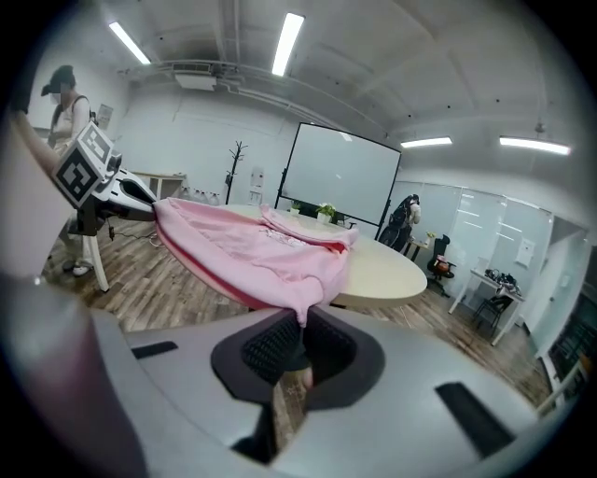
Find the distance between the spot at pixel (252, 154) and the camera. (in feet)
Answer: 9.3
What distance separates the spot at pixel (252, 154) from the spot at pixel (418, 268) (feet)?
Answer: 11.5
Could you estimate how far the spot at pixel (418, 268) is from the camera (feet)?
Answer: 1.6
